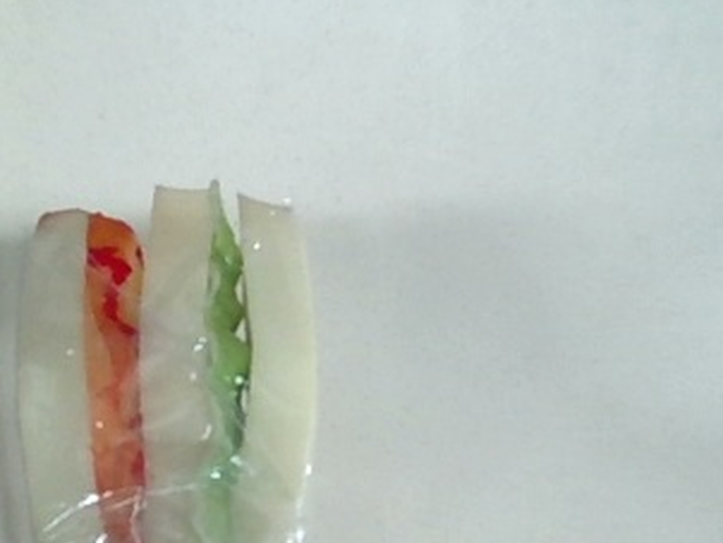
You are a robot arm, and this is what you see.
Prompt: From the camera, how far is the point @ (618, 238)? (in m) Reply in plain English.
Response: The scene depth at the point @ (618, 238) is 0.276 m.

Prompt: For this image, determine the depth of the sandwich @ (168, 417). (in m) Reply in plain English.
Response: The sandwich @ (168, 417) is at a depth of 0.123 m.

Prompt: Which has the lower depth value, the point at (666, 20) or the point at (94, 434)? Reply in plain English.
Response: Depth-wise, of the point at (666, 20) and the point at (94, 434), the nearer is the point at (94, 434).

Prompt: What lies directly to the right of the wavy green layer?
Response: A pale, whitish slice

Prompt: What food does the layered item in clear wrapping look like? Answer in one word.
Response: Sandwich

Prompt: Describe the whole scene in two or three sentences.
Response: What looks like a sandwich in shiny clear wrapping sits at the lower left, with three pale slices separated by an orange-red layer and a wavy green layer. The rest of the view is a plain, whitish surface with a soft shadow to the right of the item.

